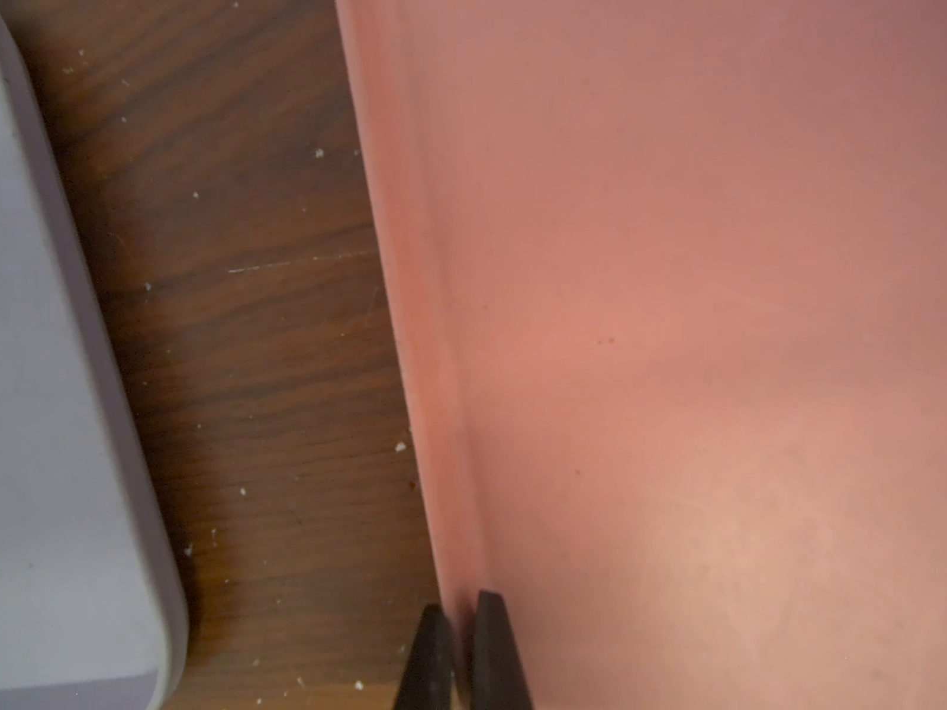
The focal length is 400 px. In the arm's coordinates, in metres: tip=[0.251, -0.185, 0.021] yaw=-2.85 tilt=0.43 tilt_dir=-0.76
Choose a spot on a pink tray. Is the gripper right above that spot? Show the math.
Pink tray: pixel (692, 203)
Where the gripper would land: (443, 573)
Gap right in the picture ≈ 0.052 m
Gap up in the picture ≈ 0.083 m
Picture right, in the arm's axes = (cos(yaw), sin(yaw)) = (cos(-2.85), sin(-2.85)) = (-0.958, -0.287)
Picture up, in the arm's axes = (-sin(yaw), cos(yaw)) = (0.287, -0.958)
Move = gap right · picture right + gap up · picture up = 0.052 · (-0.958, -0.287) + 0.083 · (0.287, -0.958) = (-0.026, -0.094) m
New position = tip + move = (0.251, -0.185) + (-0.026, -0.094) = (0.225, -0.279) m
Length of the move = √((-0.026)² + (-0.094)²) = 0.098 m
Lined up (within 0.02 m)? 0.098 ≥ 0.02, so no
